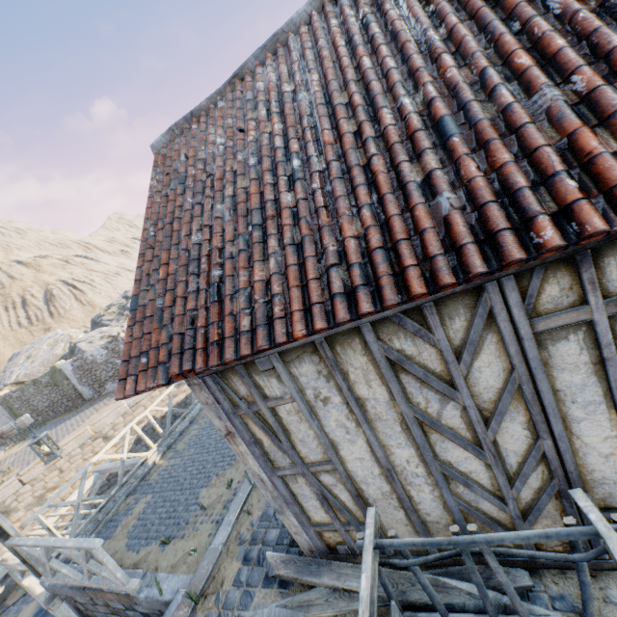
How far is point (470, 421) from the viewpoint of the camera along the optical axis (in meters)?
2.47

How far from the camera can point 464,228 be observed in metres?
1.96

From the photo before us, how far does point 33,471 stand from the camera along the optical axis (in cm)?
1319

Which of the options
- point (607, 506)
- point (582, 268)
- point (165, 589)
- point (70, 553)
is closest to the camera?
point (582, 268)

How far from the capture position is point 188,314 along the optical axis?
3227 millimetres

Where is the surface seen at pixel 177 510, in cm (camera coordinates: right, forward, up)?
(-257, 608, -398)

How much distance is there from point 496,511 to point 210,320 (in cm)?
318

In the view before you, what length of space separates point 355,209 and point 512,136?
1.14 m

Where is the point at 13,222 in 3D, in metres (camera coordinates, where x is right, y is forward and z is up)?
(-74.23, 77.75, 21.75)

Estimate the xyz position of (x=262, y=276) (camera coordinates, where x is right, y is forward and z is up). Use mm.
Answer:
(-425, 2865, 300)

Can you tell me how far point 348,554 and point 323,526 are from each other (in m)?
0.47

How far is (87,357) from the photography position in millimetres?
19766

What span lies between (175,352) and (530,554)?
3.44 metres

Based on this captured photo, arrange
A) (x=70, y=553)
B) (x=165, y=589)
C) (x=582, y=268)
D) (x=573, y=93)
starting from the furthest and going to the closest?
(x=70, y=553) > (x=165, y=589) > (x=573, y=93) > (x=582, y=268)

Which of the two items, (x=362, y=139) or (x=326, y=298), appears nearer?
(x=326, y=298)

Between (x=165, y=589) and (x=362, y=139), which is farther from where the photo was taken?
(x=165, y=589)

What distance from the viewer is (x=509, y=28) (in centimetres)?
234

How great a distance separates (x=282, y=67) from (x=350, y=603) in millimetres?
6268

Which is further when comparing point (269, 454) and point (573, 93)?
point (269, 454)

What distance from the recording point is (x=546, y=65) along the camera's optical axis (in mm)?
2086

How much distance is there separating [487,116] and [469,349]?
165 centimetres

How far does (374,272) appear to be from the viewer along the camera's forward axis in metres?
2.23

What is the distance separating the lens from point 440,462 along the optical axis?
270cm
